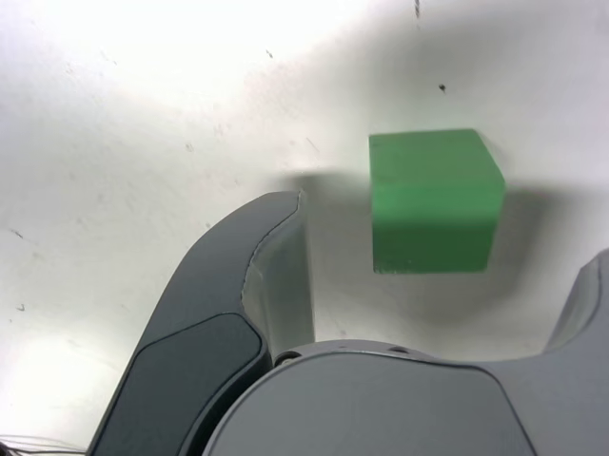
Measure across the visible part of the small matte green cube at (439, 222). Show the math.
Physical size ≈ 5.4 cm
Edges: (436, 130), (441, 272)
Apparent size = √((441 - 436)² + (272 - 130)²) = 142 px
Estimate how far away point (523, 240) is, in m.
0.172
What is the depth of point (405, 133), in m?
0.146
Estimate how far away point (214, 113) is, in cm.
15.1
